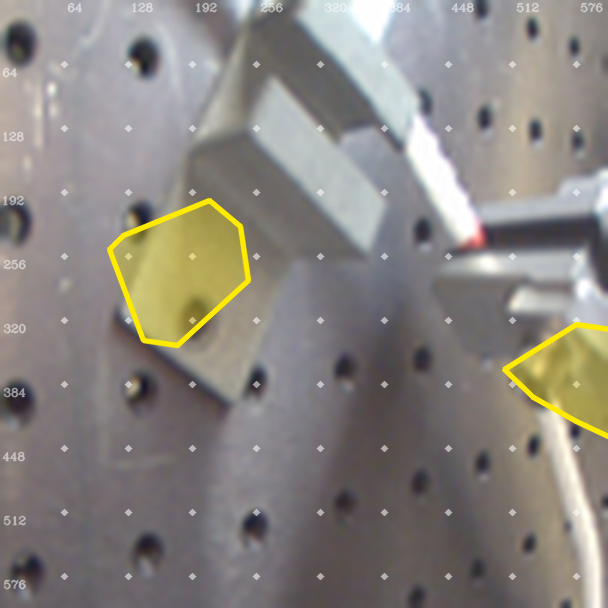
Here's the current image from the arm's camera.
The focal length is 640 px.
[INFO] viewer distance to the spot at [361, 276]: 14.8 centimetres
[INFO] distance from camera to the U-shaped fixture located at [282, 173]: 10.5 centimetres
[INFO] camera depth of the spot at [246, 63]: 12.5 centimetres
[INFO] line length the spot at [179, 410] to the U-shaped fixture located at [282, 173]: 4.3 centimetres
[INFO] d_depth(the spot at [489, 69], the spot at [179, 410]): 4.7 centimetres
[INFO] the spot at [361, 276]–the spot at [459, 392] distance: 4.1 centimetres
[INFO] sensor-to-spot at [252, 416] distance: 13.3 centimetres
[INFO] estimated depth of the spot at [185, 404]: 12.4 centimetres
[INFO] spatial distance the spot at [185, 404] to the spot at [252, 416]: 1.5 centimetres
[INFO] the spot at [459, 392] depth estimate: 16.7 centimetres
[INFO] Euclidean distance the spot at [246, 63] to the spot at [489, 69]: 8.0 centimetres
